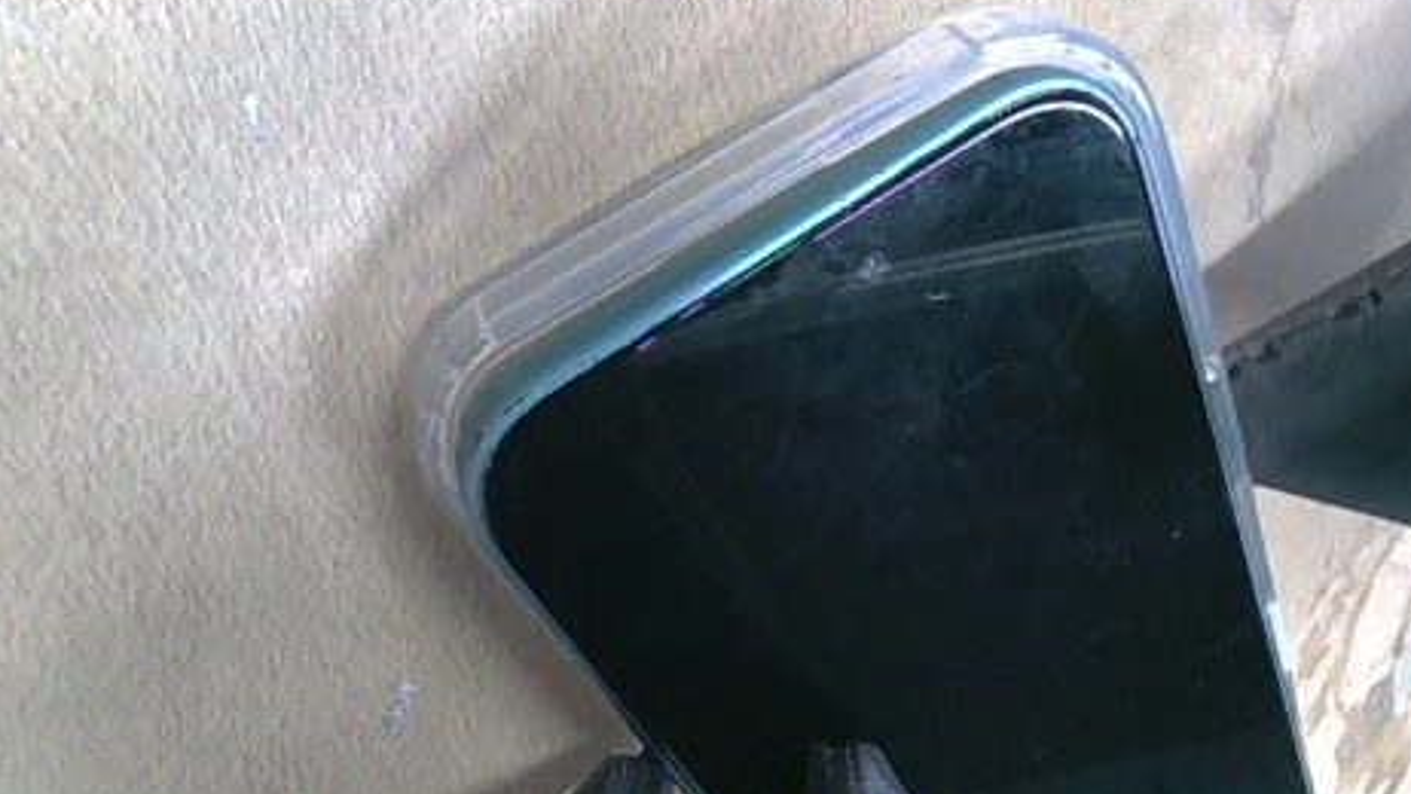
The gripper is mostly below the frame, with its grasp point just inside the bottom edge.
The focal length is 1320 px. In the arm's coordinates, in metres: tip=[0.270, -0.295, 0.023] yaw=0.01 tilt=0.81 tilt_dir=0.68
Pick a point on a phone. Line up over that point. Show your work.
Phone: pixel (829, 441)
Going straight down, the gripper lands at: (748, 774)
Gap right in the picture ≈ 0.004 m
Gap up in the picture ≈ 0.040 m
Picture right, in the arm's axes = (cos(yaw), sin(yaw)) = (cos(0.01), sin(0.01)) = (1.000, 0.010)
Picture up, in the arm's axes = (-sin(yaw), cos(yaw)) = (-0.010, 1.000)
Move = gap right * picture right + gap up * picture up = 0.004 * (1.000, 0.010) + 0.040 * (-0.010, 1.000) = (0.004, 0.040) m
Target = tip + move = (0.270, -0.295) + (0.004, 0.040) = (0.274, -0.255) m
Length of the move = sqrt(0.004^2 + 0.040^2) = 0.040 m
Lined up already (within 0.02 m)? 0.040 >= 0.02, so no
